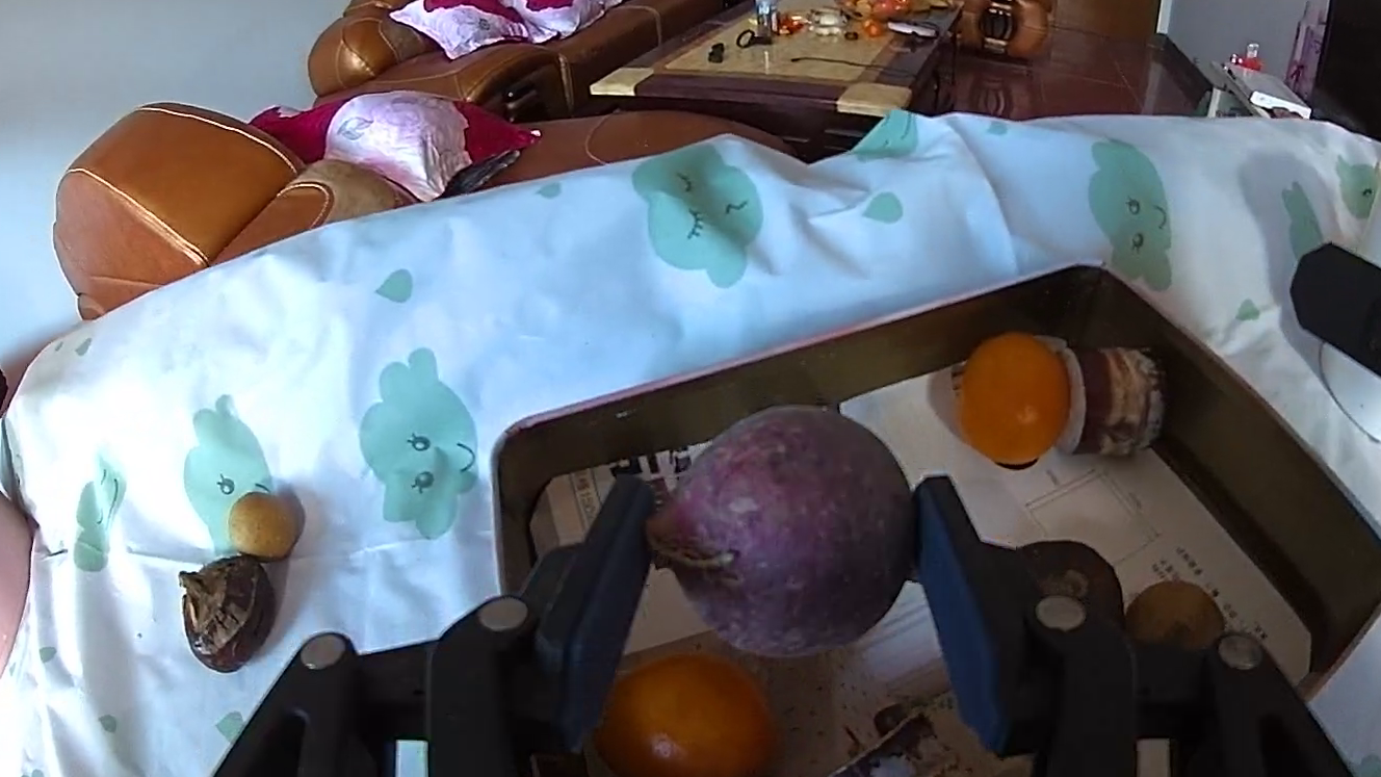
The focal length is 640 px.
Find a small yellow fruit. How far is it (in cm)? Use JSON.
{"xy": [259, 522], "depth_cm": 15.5}
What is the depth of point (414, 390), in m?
0.19
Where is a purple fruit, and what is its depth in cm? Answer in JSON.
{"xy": [785, 532], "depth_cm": 9.5}
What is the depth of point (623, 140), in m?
1.30
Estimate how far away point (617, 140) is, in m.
1.30
